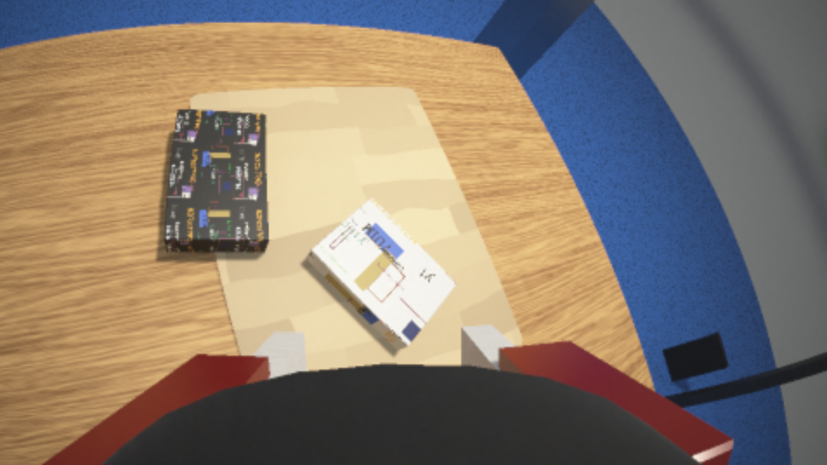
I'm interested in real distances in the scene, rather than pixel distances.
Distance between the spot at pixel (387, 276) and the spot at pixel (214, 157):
18.2 cm
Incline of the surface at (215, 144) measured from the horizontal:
0°
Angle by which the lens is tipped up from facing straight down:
37°
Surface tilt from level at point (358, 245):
0°
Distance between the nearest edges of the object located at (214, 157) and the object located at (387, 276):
3.6 cm
